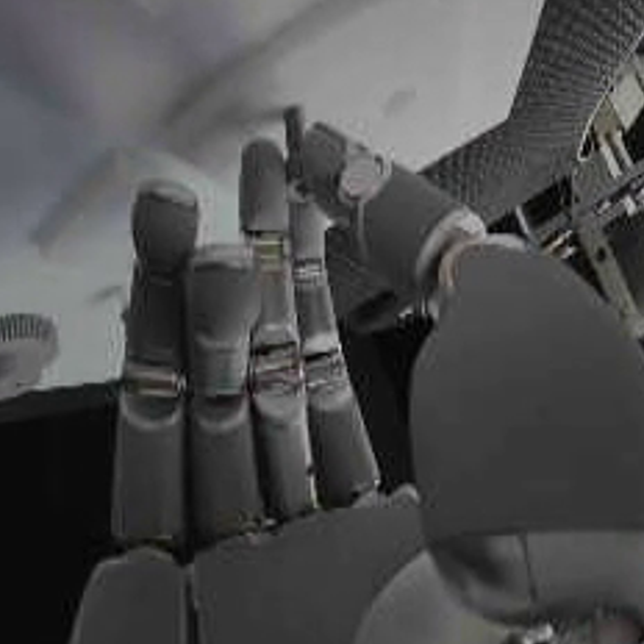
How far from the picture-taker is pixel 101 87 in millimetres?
90

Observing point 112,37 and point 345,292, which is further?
point 345,292

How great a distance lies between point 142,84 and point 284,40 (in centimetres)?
4.5

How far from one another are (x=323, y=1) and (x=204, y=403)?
0.322 feet

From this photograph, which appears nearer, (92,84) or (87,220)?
(92,84)

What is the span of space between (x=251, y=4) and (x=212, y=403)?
0.287 feet

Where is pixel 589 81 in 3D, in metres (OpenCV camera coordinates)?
(0.223, -0.163, 0.234)

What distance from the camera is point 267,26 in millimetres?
97

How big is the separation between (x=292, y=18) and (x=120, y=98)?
0.056 meters

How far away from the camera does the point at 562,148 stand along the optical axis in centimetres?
37.0

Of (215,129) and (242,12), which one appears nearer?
(242,12)

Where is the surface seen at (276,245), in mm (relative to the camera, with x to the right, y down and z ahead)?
(-14, -18, 110)

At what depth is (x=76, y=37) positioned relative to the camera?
0.241 feet

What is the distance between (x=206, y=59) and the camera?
10.0cm

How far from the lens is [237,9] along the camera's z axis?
89mm

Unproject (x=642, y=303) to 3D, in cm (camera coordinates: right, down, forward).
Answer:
(108.4, -2.9, 96.4)

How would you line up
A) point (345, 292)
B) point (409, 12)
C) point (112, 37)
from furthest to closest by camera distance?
1. point (345, 292)
2. point (409, 12)
3. point (112, 37)

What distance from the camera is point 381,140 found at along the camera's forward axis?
7.34 inches

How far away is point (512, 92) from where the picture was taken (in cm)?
20.5

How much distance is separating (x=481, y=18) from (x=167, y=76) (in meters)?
0.129

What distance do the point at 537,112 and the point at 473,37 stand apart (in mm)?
162

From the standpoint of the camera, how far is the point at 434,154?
238mm

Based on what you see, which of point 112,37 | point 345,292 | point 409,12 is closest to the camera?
point 112,37
